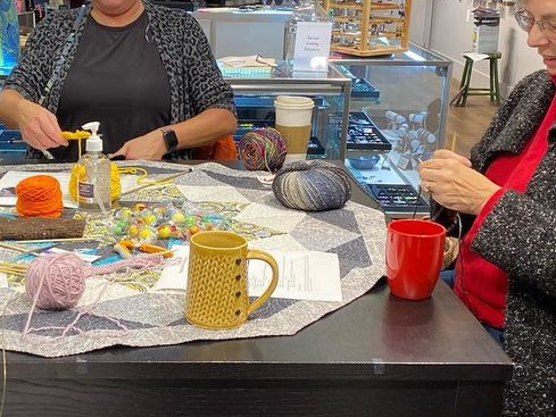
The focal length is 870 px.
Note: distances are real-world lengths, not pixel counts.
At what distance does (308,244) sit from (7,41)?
242 cm

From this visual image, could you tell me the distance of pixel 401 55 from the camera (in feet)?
13.6

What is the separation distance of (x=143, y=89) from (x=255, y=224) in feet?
3.16

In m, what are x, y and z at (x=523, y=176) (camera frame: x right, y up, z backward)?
(0.49, 0.06, -1.85)

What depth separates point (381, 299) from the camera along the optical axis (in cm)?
147

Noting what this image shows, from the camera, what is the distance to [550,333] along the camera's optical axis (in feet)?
5.34

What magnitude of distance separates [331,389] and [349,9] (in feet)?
10.8

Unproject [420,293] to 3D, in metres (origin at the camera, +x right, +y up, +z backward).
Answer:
(0.23, -0.14, -1.47)

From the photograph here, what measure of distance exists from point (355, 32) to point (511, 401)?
300cm

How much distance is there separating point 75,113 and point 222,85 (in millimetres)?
461

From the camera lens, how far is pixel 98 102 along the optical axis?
2568mm

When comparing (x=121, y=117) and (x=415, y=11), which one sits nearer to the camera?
(x=121, y=117)

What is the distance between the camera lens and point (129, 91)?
8.43 feet

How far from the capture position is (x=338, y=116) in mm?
3814

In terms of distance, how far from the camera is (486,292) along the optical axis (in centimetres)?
180

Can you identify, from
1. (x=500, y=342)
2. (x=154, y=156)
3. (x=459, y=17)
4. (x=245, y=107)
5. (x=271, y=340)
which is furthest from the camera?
(x=459, y=17)

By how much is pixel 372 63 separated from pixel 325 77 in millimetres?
490

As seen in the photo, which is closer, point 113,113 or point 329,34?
point 113,113

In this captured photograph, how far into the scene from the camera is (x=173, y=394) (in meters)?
1.22

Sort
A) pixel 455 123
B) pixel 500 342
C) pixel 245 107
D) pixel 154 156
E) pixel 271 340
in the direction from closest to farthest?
pixel 271 340
pixel 500 342
pixel 154 156
pixel 245 107
pixel 455 123

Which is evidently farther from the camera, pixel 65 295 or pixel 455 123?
pixel 455 123

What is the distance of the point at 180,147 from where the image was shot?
2.50 metres

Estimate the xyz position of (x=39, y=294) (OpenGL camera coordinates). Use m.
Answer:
(-0.36, -0.13, -1.29)
